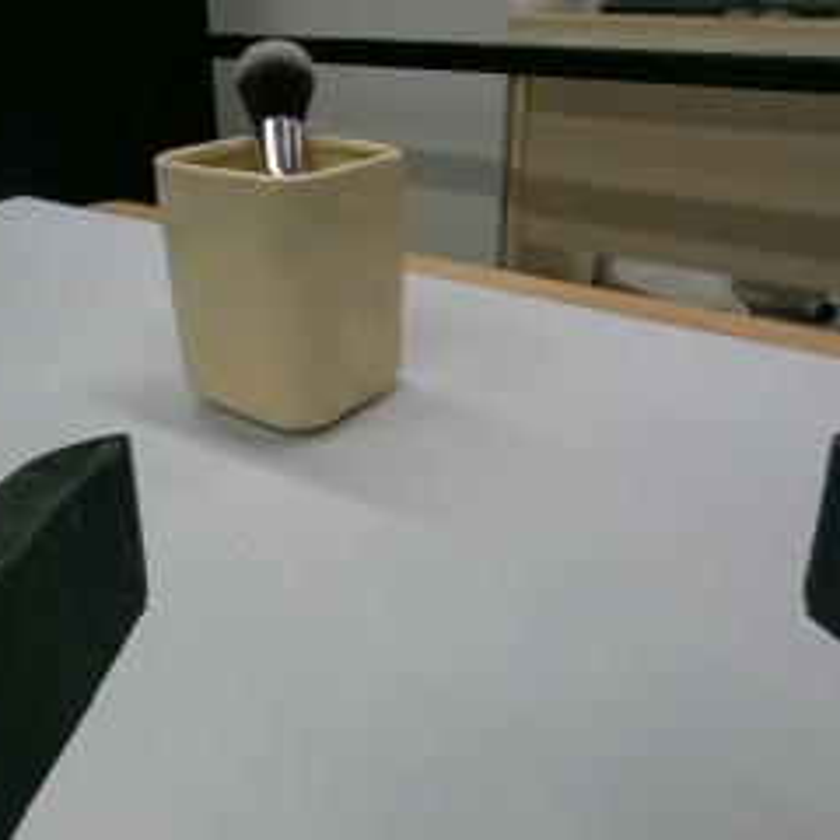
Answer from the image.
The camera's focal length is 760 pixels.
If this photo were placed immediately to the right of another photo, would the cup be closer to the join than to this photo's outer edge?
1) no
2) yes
2
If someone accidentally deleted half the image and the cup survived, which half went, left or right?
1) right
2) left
1
